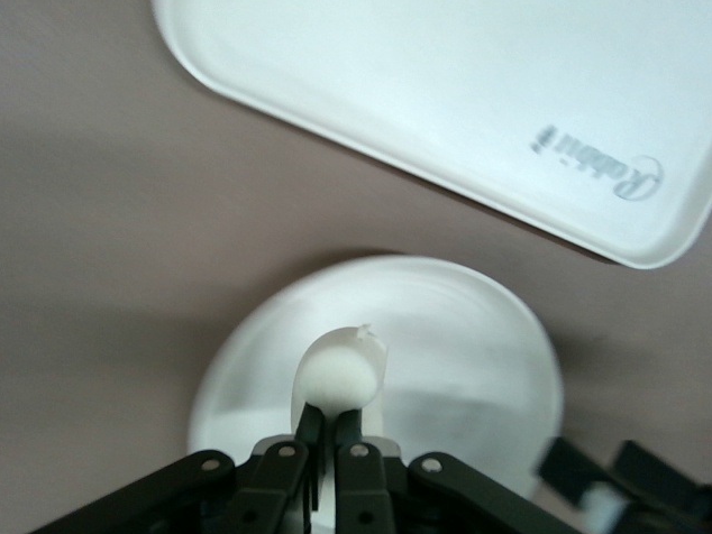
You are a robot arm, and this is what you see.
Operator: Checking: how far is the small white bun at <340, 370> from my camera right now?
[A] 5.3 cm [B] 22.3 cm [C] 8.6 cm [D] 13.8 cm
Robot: D
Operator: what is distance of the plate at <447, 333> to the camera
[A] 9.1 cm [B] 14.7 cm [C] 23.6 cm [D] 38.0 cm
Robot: C
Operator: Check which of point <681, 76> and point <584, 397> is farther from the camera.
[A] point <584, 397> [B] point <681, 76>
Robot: A
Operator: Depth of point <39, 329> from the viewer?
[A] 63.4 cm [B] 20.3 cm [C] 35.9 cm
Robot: B
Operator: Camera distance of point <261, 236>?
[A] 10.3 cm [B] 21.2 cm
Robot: B
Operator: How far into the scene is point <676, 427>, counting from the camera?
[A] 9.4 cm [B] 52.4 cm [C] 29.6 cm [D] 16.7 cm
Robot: C
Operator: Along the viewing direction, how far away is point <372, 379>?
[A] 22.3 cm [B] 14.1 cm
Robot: B
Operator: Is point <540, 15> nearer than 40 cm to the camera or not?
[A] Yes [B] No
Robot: A
